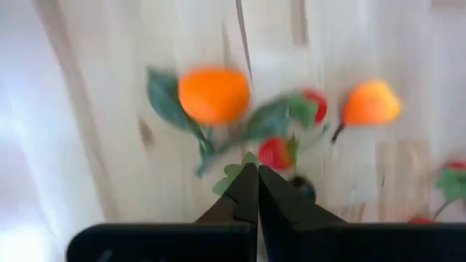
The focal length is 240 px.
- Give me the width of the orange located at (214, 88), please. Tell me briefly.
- Maybe 4.2 cm.
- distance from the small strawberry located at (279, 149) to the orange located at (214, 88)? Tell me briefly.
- It comes to 6.7 cm.
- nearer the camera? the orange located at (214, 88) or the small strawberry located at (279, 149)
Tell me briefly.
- The orange is in front.
